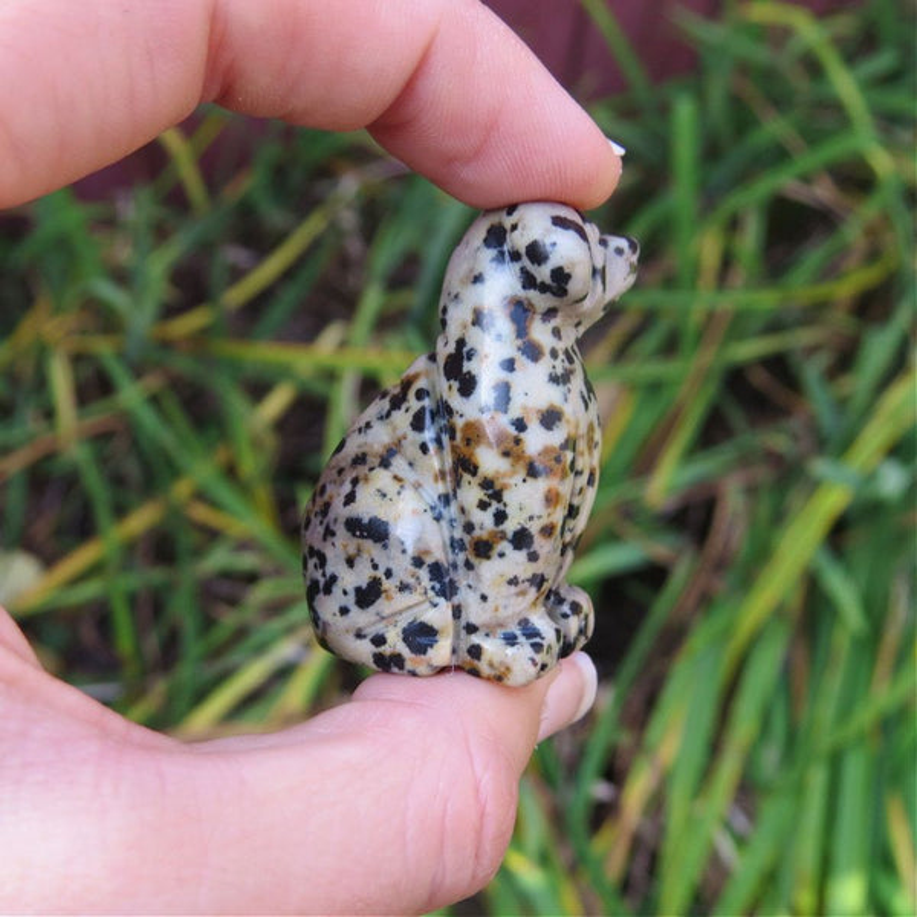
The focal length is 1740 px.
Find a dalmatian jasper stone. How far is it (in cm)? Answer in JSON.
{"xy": [473, 465], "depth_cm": 17.9}
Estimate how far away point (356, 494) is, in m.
0.183
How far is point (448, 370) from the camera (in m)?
0.181
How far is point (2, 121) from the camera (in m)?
0.178
